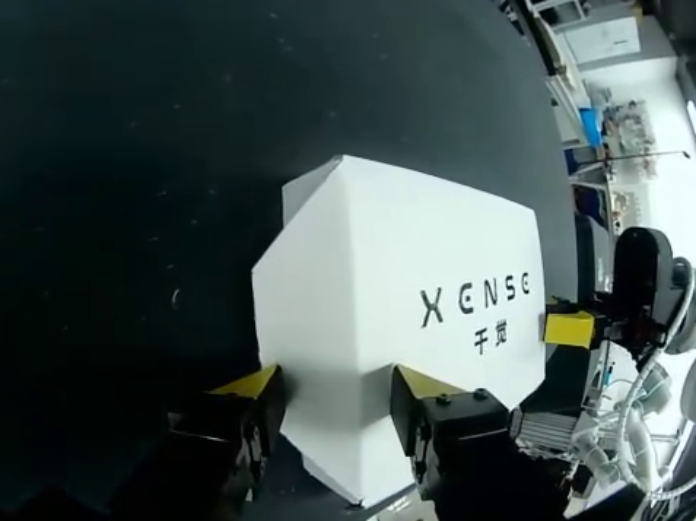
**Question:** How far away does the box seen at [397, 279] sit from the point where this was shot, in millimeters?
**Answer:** Roughly 119 millimeters from the viewpoint.

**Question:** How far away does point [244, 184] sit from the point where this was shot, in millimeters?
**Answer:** Roughly 119 millimeters from the viewpoint.

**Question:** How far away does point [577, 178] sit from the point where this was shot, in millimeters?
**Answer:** Roughly 3081 millimeters from the viewpoint.

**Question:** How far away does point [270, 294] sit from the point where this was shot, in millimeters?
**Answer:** Roughly 116 millimeters from the viewpoint.

